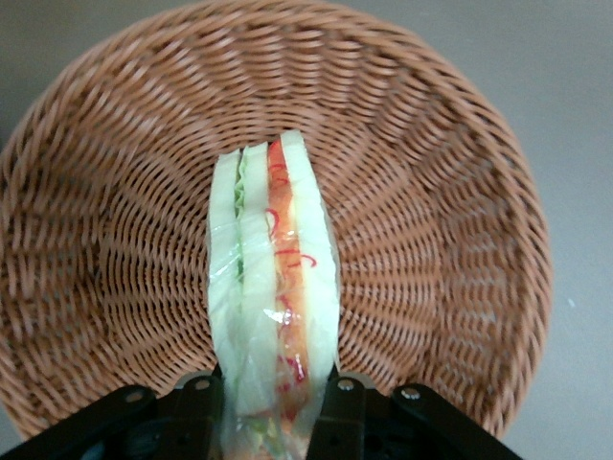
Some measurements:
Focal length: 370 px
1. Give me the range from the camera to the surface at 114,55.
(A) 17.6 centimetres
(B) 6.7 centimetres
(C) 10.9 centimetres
(A) 17.6 centimetres
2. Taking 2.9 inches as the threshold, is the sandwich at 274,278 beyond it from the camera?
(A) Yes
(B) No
(A) Yes
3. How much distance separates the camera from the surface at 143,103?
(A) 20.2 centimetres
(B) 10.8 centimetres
(A) 20.2 centimetres
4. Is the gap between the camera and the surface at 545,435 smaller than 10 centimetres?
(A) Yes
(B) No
(B) No
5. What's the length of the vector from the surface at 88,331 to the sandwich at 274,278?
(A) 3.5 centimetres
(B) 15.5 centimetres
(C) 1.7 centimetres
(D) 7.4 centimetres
(B) 15.5 centimetres
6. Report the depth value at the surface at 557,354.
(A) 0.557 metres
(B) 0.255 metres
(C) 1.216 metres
(B) 0.255 metres
